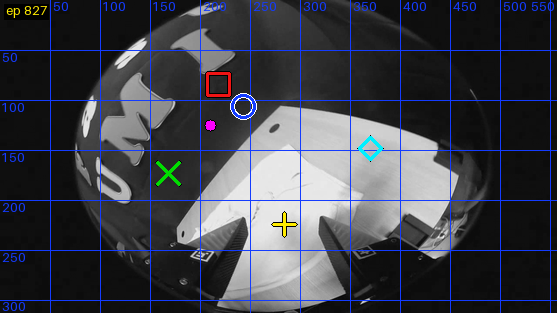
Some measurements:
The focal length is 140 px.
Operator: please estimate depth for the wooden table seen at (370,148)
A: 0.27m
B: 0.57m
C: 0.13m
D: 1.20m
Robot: A
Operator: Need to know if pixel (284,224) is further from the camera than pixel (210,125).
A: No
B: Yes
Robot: A
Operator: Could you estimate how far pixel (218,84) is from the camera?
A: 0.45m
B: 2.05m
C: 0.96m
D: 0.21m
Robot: A
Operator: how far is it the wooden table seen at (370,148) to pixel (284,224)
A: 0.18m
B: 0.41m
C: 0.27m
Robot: C
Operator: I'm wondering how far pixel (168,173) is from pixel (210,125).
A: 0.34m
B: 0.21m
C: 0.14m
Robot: A
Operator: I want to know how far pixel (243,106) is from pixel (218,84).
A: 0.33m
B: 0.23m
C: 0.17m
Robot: C
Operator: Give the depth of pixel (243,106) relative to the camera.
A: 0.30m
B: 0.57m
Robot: B
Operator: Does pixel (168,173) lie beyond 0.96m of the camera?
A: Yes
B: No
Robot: B
